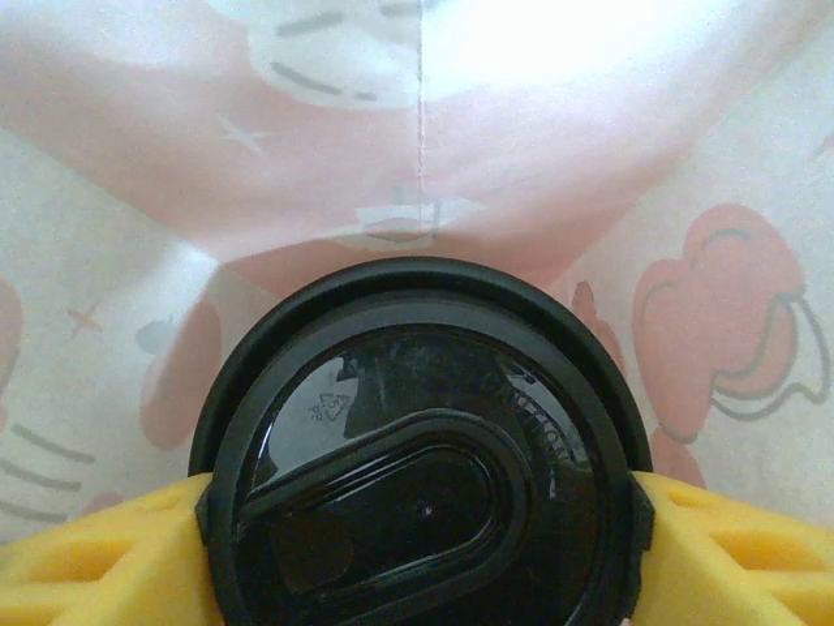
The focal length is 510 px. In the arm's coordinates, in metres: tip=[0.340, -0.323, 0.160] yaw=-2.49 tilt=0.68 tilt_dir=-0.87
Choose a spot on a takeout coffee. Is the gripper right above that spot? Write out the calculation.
Takeout coffee: pixel (417, 457)
Spot straight below the gripper: (426, 503)
Gap right in the image ≈ -0.001 m
Gap up in the image ≈ 0.008 m
Image right, in the arm's axes = (cos(yaw), sin(yaw)) = (cos(-2.49), sin(-2.49)) = (-0.795, -0.606)
Image up, in the arm's axes = (-sin(yaw), cos(yaw)) = (0.606, -0.795)
Move = gap right × image right + gap up × image up = -0.001 × (-0.795, -0.606) + 0.008 × (0.606, -0.795) = (0.006, -0.006) m
Goal = tip + move = (0.340, -0.323) + (0.006, -0.006) = (0.346, -0.329) m
Distance to move = √(0.006² + (-0.006)²) = 0.008 m
Lined up (within 0.02 m)? 0.008 < 0.02, so yes
